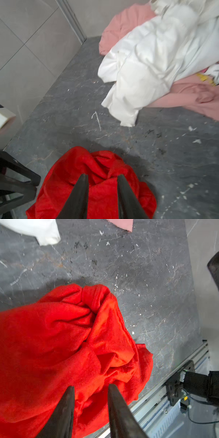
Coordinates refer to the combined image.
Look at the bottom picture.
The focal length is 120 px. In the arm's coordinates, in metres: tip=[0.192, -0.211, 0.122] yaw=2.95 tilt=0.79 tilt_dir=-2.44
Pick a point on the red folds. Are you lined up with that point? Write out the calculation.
Red folds: pixel (49, 342)
Where the gripper would land, going straight down: (90, 394)
Offset right in the picture ≈ -0.014 m
Offset up in the picture ≈ 0.036 m
Picture right, in the arm's axes = (cos(yaw), sin(yaw)) = (cos(2.95), sin(2.95)) = (-0.982, 0.190)
Picture up, in the arm's axes = (-sin(yaw), cos(yaw)) = (-0.190, -0.982)
Move = offset right × picture right + offset up × picture up = -0.014 × (-0.982, 0.190) + 0.036 × (-0.190, -0.982) = (0.007, -0.038) m
Goal = tip + move = (0.192, -0.211) + (0.007, -0.038) = (0.199, -0.249) m
Distance to move = √(0.007² + (-0.038)²) = 0.039 m
Lined up (within 0.02 m)? 0.039 ≥ 0.02, so no
